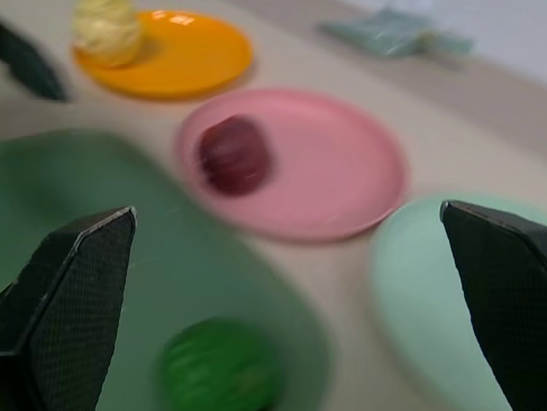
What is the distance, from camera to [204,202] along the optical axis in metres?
0.335

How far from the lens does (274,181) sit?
1.187 feet

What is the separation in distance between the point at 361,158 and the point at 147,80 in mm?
237

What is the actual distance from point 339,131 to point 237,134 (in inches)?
5.20

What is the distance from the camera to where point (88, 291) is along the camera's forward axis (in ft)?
0.238

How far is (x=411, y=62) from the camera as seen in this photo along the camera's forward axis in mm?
582

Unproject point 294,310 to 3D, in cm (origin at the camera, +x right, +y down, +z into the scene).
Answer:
(1.3, 6.4, 27.7)

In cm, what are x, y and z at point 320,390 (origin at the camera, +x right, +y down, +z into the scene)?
(2.5, 9.9, 24.2)

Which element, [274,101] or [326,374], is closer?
[326,374]

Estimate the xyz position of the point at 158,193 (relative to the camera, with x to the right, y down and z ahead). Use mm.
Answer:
(-88, -9, 336)

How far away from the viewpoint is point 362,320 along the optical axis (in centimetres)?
28.0

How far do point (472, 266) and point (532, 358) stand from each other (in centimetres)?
2.2

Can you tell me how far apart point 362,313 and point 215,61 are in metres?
0.346

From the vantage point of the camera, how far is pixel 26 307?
59 millimetres

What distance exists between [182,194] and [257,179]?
59 millimetres

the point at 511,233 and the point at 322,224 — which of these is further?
the point at 322,224

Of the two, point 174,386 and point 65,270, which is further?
point 174,386

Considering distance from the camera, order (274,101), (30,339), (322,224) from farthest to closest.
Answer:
(274,101) → (322,224) → (30,339)

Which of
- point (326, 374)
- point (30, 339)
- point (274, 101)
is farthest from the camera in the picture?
point (274, 101)

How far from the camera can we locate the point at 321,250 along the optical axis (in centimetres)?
31.7

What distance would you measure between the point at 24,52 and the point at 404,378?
0.271 m

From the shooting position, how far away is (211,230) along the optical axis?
0.316m

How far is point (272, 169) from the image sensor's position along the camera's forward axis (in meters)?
0.374
